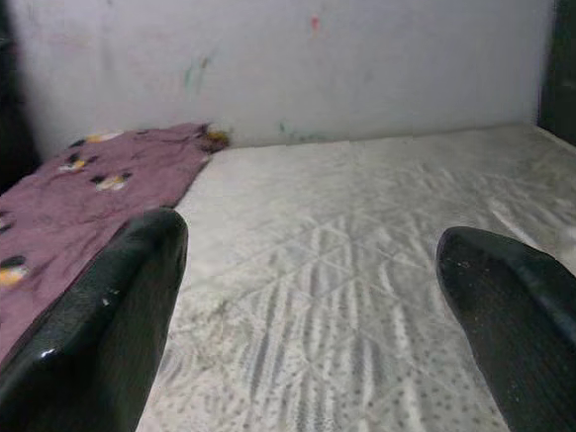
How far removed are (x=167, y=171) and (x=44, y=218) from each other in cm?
36.7

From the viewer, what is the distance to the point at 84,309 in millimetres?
61

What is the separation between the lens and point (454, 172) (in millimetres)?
1068

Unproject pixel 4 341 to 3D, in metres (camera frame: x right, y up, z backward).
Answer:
(-0.453, -0.201, -0.646)

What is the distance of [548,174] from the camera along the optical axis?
99.3 cm

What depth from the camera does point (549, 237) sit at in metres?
0.770

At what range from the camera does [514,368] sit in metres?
0.074

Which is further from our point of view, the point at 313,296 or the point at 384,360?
the point at 313,296

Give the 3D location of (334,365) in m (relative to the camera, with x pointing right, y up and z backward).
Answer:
(0.063, -0.206, -0.557)

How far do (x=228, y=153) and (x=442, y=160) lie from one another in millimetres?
715

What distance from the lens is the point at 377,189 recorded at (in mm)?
1032

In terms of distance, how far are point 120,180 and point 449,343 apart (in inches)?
41.18

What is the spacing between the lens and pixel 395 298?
26.17 inches

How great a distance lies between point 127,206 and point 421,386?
0.858 meters

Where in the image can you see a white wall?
(296, 54)

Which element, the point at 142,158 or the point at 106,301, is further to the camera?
the point at 142,158

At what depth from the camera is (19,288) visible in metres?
0.799

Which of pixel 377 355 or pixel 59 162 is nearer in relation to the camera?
pixel 377 355
